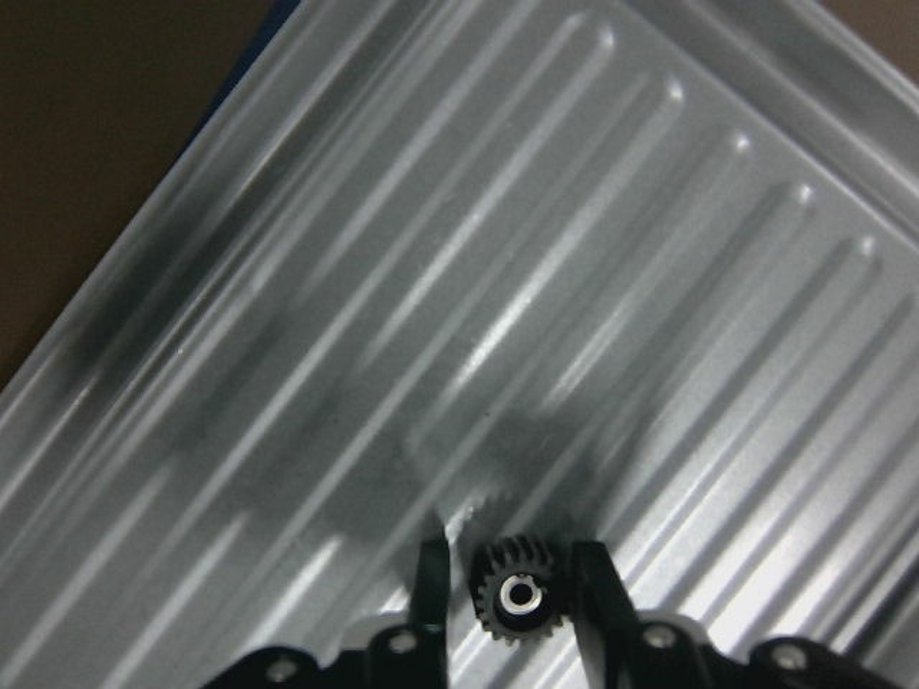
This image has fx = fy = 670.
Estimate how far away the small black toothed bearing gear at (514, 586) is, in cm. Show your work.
Actual size ≈ 2.1 cm
Edge pixels: (508, 537), (522, 639)
Size in pixels = √((522 - 508)² + (639 - 537)²) = 103 px
Distance = focal length · actual size / size in pixels = 670 · 2.1 / 103 = 13.7 cm
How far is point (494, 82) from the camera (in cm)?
15.0
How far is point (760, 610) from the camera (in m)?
0.157
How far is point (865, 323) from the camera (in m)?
0.155
